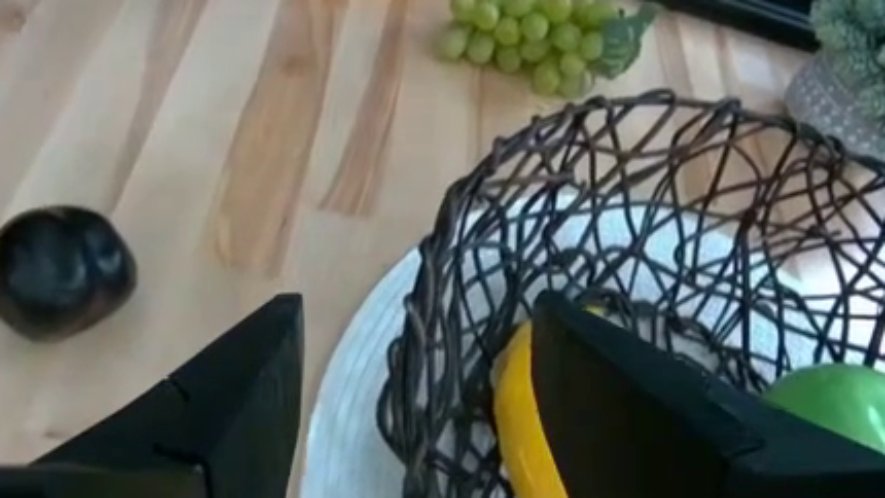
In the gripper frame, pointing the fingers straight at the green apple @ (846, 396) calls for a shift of 18.8 centimetres to the right and 11.0 centimetres down.
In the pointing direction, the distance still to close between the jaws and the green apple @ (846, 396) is 13.6 centimetres.
